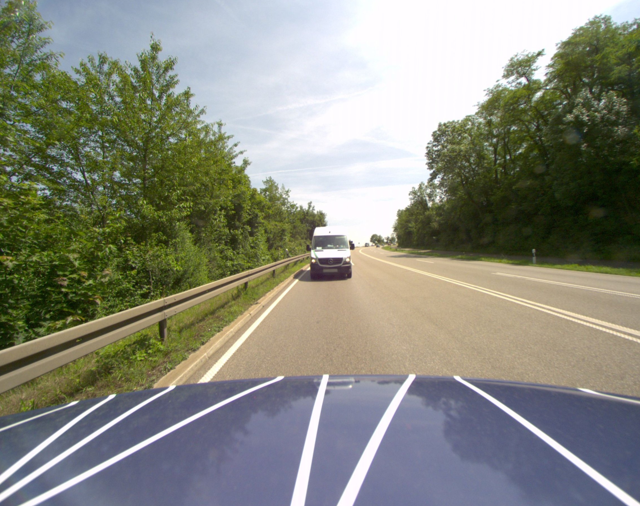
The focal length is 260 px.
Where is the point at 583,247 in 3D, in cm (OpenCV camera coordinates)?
(2142, -48, 2020)

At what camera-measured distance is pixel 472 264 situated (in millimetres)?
17965

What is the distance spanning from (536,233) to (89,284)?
1274 inches

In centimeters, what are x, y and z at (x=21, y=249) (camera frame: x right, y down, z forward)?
(-387, -5, 342)

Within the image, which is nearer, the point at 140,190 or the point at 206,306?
the point at 206,306

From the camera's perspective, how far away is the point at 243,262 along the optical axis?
1351cm

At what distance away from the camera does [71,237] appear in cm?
480

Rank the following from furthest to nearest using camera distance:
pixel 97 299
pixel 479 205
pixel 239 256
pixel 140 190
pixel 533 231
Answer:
pixel 479 205 > pixel 533 231 > pixel 239 256 > pixel 140 190 > pixel 97 299

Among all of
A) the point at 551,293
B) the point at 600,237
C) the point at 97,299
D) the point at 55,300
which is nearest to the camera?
the point at 55,300

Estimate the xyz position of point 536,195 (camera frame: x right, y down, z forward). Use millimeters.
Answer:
(19977, -5325, 22924)

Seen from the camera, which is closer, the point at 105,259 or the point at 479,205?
the point at 105,259

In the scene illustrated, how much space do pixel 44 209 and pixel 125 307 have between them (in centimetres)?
234

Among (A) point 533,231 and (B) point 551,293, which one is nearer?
(B) point 551,293

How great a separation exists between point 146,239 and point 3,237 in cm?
394

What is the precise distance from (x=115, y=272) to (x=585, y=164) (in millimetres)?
26962

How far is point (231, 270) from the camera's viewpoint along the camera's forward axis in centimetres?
1205

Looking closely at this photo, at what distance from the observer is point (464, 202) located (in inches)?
1442

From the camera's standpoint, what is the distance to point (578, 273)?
472 inches

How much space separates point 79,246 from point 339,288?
7461 millimetres

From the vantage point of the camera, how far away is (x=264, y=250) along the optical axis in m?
17.2

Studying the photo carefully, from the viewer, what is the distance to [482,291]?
335 inches

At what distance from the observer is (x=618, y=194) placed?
55.9 feet

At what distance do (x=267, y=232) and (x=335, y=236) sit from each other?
9.42m
